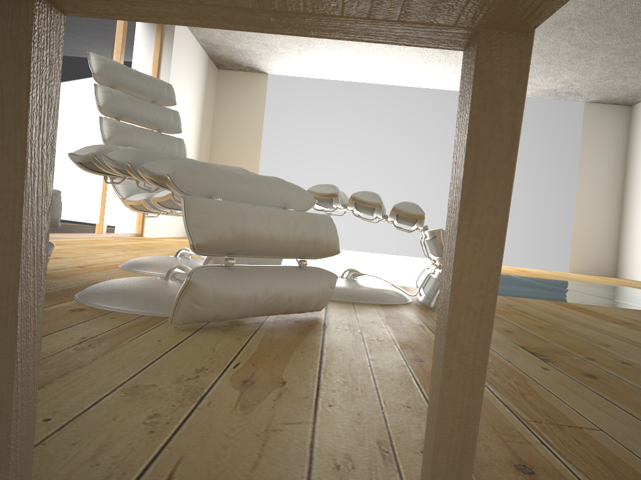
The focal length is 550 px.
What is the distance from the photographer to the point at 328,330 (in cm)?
141

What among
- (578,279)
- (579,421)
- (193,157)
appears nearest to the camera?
(579,421)

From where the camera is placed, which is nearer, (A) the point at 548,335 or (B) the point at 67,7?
(B) the point at 67,7

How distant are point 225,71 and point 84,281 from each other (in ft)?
21.9

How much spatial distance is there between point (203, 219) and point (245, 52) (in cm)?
637

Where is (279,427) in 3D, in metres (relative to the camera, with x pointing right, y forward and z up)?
(-0.05, 0.70, -0.26)

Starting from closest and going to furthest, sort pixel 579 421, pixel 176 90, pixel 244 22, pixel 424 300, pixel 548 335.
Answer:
pixel 244 22, pixel 579 421, pixel 548 335, pixel 424 300, pixel 176 90

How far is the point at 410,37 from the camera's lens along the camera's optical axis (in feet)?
1.22

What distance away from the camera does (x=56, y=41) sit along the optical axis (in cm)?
39

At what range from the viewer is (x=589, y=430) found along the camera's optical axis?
0.81 meters

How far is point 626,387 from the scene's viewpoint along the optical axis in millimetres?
1101

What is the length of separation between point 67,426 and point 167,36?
596cm

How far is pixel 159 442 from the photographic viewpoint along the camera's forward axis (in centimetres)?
61

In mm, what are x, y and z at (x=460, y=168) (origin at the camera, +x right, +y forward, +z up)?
(93, 368, 36)

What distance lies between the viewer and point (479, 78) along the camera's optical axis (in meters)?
0.35

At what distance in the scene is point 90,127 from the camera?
456 centimetres

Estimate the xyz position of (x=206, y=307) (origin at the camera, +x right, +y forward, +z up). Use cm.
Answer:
(-25, 123, -19)

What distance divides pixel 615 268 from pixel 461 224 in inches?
338

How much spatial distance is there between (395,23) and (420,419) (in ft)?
1.96

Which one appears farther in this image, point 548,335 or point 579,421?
point 548,335

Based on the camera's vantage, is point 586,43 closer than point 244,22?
No

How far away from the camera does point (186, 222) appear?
1213mm

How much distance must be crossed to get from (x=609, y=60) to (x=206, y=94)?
16.3 feet
